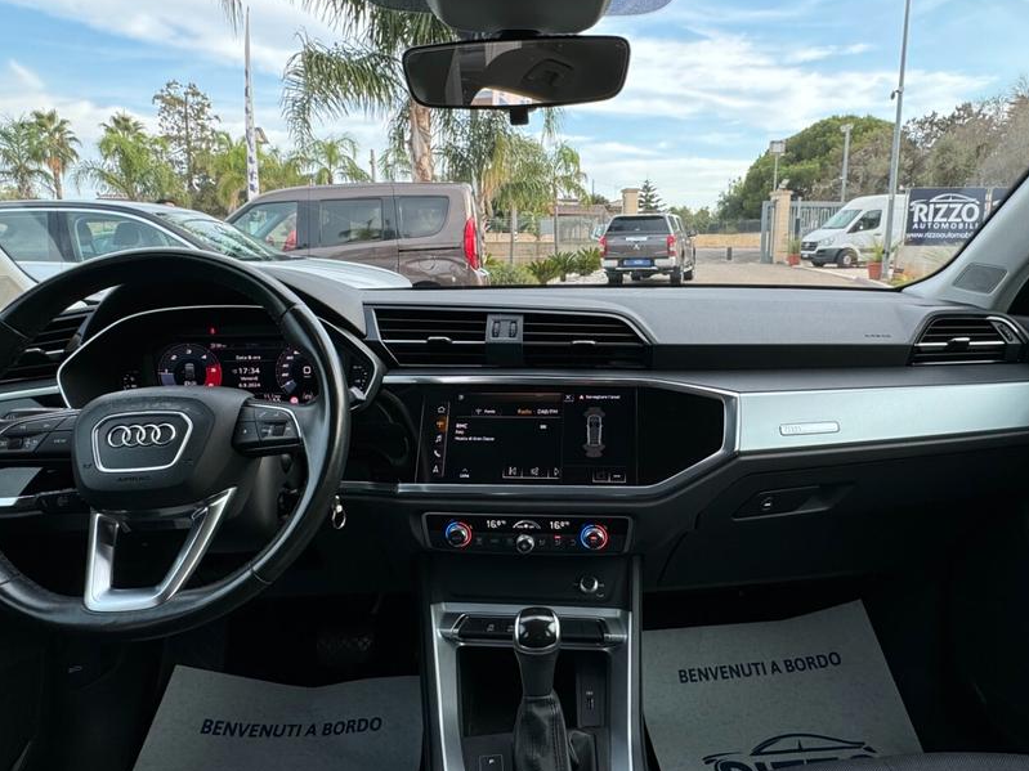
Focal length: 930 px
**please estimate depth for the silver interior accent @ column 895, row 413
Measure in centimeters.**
107.6

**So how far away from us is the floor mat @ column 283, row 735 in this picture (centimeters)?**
127.5

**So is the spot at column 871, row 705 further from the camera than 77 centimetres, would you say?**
yep

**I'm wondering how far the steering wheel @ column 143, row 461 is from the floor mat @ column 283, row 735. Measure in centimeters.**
62.0

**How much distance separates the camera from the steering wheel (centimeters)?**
81.9

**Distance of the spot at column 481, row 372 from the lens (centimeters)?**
107.7

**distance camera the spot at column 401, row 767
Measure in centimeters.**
123.2

